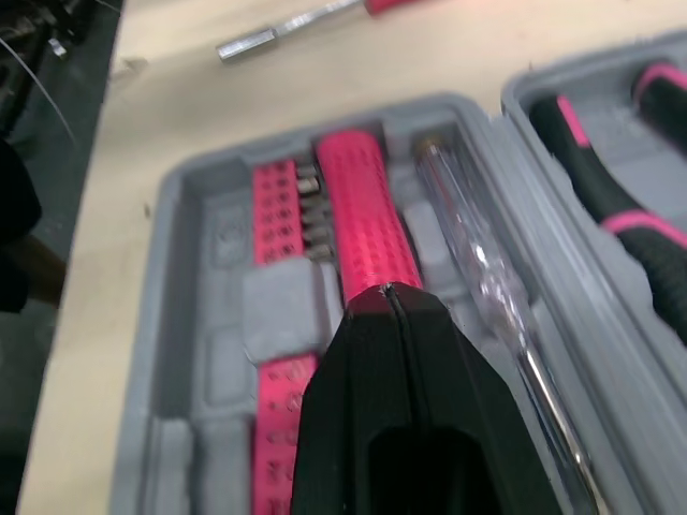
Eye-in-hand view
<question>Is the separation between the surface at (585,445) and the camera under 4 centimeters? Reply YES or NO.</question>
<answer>NO.</answer>
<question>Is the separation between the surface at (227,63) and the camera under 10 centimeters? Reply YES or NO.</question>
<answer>NO.</answer>
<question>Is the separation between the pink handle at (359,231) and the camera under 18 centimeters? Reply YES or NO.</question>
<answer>YES.</answer>
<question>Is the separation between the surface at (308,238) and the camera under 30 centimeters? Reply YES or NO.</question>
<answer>YES.</answer>
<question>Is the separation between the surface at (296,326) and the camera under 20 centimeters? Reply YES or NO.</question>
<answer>YES.</answer>
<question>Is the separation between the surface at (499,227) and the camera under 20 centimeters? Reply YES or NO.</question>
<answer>YES.</answer>
